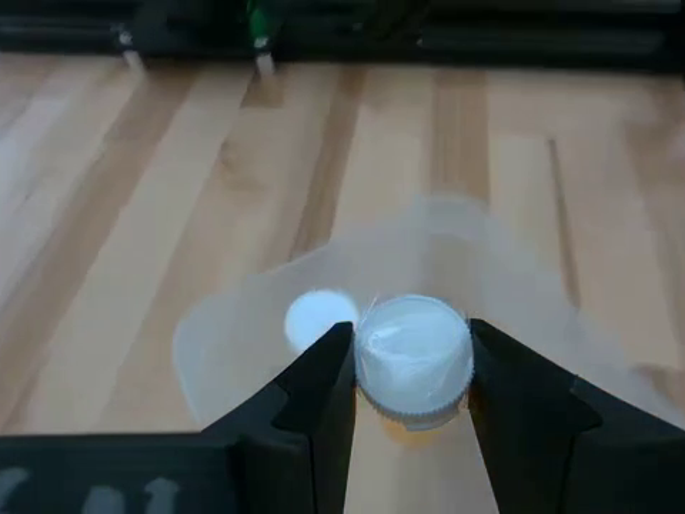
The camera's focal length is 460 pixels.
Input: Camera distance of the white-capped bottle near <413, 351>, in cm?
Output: The depth is 9.5 cm.
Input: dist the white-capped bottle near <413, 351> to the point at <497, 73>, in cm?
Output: It's about 31.1 cm.
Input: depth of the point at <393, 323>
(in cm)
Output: Estimated at 9.9 cm.
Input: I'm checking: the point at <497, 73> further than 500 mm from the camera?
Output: No
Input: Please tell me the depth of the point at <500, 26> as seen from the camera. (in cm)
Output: Somewhere near 35.0 cm.
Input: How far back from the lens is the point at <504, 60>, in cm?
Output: 34.1 cm from the camera.
